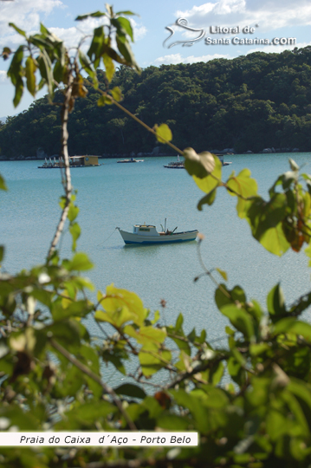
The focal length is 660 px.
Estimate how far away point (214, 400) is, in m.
1.17
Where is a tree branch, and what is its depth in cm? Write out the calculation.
Position in the image: (95, 380)
Edges: (52, 338), (136, 430)
Size in the image = sqrt((136 - 52)^2 + (430 - 338)^2) = 125 px
Actual size: about 22.0 cm
Depth = focal length * actual size / size in the image = 660 * 22.0 / 125 = 116.2 cm
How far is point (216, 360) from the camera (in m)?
1.54
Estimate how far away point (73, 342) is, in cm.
118.8
